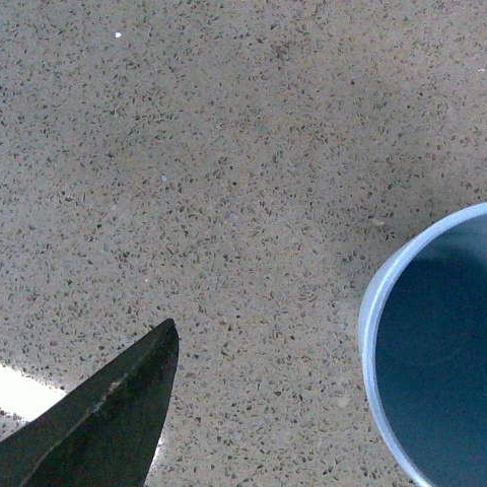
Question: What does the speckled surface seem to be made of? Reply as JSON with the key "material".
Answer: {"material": "stone or a stone-like composite"}

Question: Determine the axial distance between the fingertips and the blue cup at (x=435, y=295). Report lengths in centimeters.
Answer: 8.3

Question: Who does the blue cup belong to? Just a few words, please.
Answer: Can't tell from the photo.

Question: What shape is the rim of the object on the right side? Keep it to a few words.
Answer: Round, partly cut off.

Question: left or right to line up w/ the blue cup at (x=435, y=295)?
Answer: right

